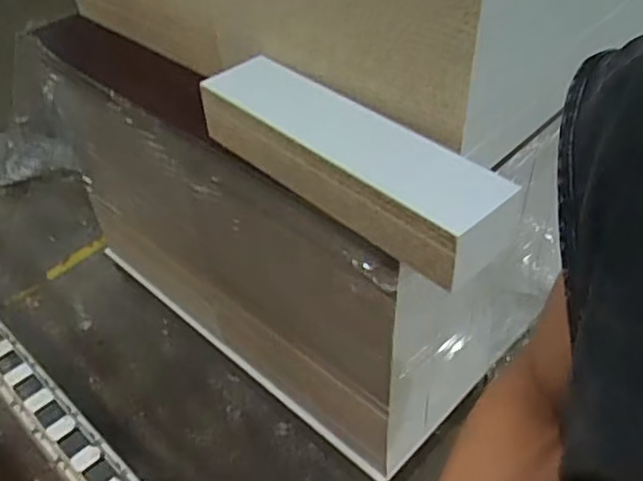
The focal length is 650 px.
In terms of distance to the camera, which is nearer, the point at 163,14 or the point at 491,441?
the point at 491,441

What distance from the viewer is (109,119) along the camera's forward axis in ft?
4.592

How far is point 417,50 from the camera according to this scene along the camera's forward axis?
0.895 metres

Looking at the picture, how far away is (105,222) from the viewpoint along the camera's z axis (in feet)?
5.722

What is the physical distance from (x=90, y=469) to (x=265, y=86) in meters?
0.619

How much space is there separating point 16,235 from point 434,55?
1.596 metres

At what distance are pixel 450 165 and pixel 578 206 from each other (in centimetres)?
57.6

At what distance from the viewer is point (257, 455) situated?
5.156ft

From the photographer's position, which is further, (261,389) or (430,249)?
(261,389)

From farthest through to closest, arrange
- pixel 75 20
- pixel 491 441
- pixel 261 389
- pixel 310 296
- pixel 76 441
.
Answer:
1. pixel 261 389
2. pixel 75 20
3. pixel 310 296
4. pixel 76 441
5. pixel 491 441

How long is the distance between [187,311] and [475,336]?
0.736 meters

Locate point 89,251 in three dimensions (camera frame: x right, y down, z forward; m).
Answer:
(-0.727, 0.033, 2.038)

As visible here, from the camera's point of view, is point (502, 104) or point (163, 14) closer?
point (502, 104)

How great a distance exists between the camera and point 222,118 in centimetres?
107.0

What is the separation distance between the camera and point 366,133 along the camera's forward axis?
959 millimetres

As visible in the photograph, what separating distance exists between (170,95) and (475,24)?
716 millimetres

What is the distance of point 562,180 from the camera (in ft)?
1.126

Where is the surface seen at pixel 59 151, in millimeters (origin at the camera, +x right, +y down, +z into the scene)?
(-851, -291, 2110)

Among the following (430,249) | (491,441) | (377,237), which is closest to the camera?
(491,441)

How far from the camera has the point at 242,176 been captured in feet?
3.557

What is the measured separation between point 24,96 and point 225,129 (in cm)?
82.8

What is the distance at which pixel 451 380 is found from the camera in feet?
4.751

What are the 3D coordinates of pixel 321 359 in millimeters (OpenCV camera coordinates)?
(-1, 231, 1262)
